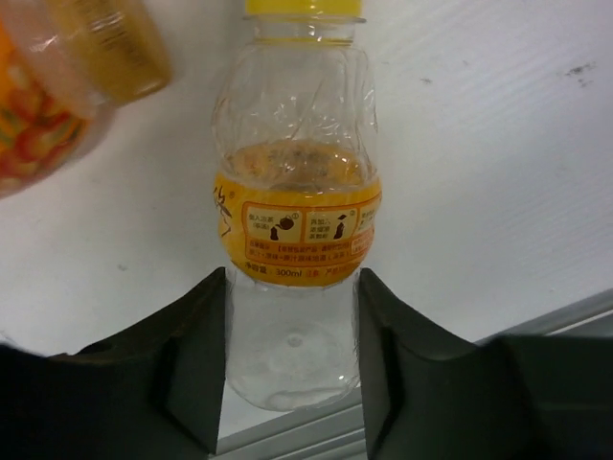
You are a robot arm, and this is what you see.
<question>camera distance: the spot at (593, 85) less than the spot at (568, 317)? True or false?</question>
<answer>True</answer>
<question>Where along the depth axis is the spot at (252, 215), counting from the camera? No need to be exact.</question>
<answer>Around 11 centimetres</answer>
<question>Does the spot at (342, 122) lie beyond 6 centimetres of the camera? True or false?</question>
<answer>True</answer>
